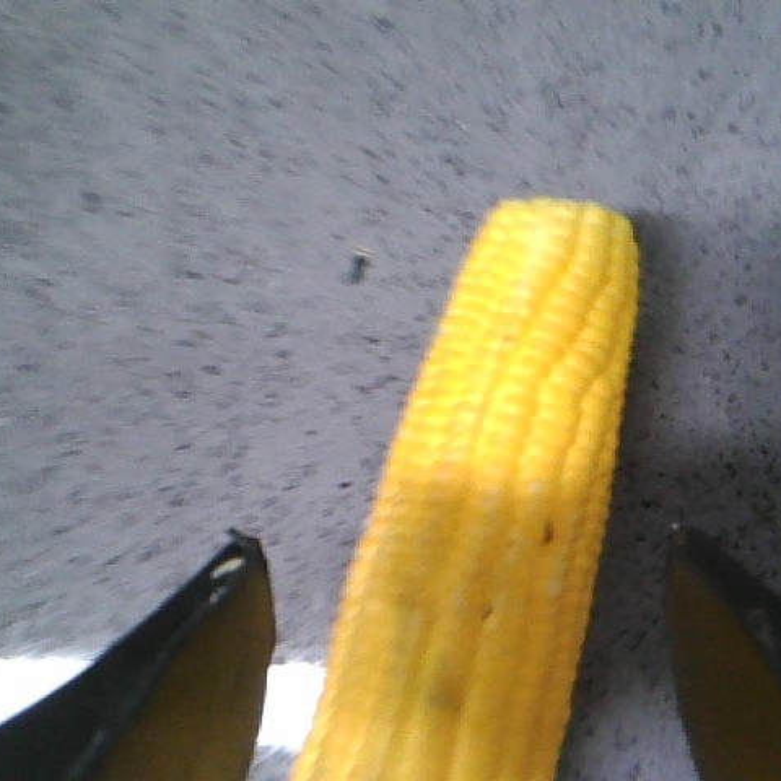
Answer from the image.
Q1. Distance and direction, both horizontal and vertical, from the gripper's aim to the corn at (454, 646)? Answer in millimeters. Tell me briefly.
A1. Shift 2mm to the left and 28mm down.

Q2. With 10mm more along my pointing direction, would I still be short of the corn?
A2. yes

